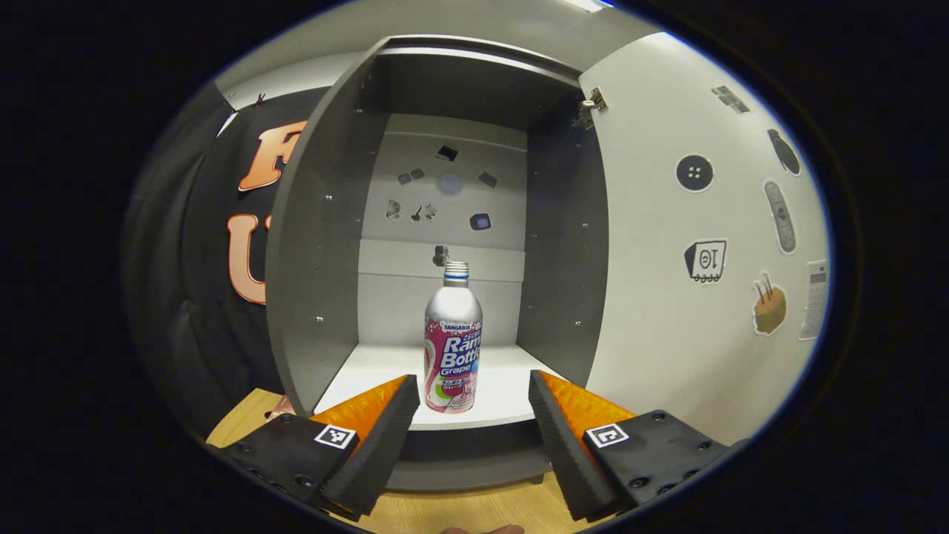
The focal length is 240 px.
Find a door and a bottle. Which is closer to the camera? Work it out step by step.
Door: at (666, 311), depth ≈ 15.9 cm
Bottle: at (454, 349), depth ≈ 22.8 cm
Depths: 15.9 < 22.8
Closer to the camera: door
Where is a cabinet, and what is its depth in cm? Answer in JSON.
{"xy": [318, 245], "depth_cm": 23.9}
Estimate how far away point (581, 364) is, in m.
0.28
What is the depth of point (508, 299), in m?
0.50
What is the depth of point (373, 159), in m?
0.42
